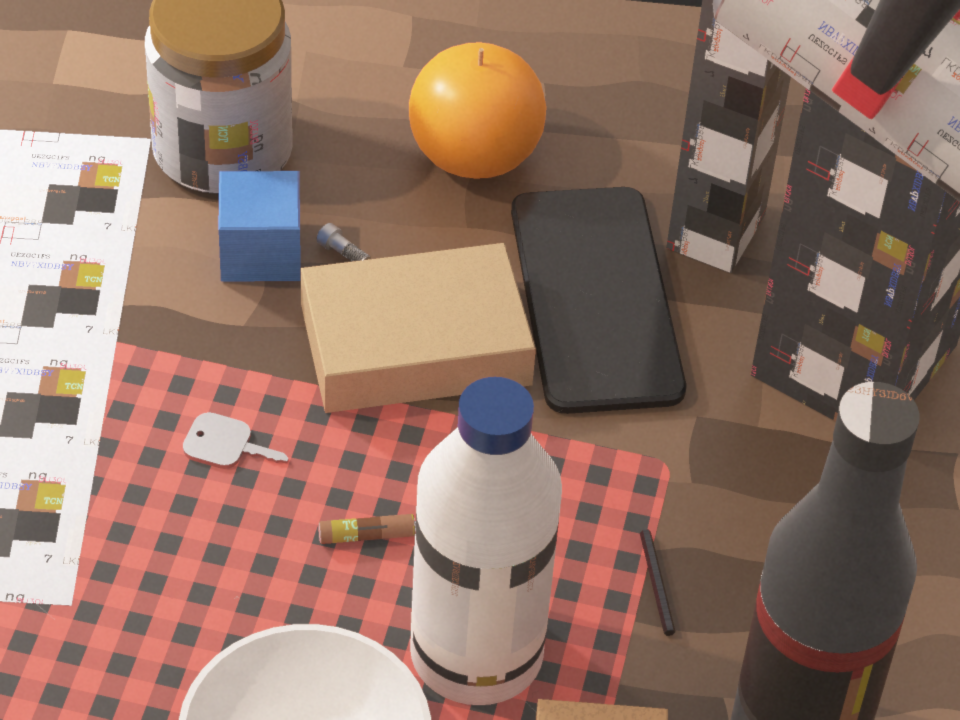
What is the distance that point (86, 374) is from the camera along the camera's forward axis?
50.61 inches

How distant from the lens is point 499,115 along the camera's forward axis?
1.34 metres

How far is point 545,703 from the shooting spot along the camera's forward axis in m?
1.11

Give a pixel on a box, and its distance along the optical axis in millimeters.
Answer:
(415,326), 1277 millimeters

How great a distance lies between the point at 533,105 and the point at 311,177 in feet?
0.41

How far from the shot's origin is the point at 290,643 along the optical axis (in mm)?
1167

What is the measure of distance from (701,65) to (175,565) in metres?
0.34

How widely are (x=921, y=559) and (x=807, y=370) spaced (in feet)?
0.35

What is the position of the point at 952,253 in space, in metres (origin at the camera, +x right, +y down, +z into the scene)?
(0.216, -0.049, 1.214)

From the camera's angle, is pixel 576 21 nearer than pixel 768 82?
No

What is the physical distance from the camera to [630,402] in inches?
50.45

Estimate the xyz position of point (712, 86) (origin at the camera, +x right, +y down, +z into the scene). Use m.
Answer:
(0.111, -0.130, 1.262)

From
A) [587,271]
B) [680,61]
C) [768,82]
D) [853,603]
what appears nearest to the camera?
[853,603]

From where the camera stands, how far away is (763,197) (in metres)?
1.35

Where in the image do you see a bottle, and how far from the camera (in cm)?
[837, 575], 103.5 cm

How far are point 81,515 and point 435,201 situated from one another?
0.865ft

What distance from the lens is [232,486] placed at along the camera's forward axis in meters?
1.25

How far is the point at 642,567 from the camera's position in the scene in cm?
122.7

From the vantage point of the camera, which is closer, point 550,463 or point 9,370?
point 550,463
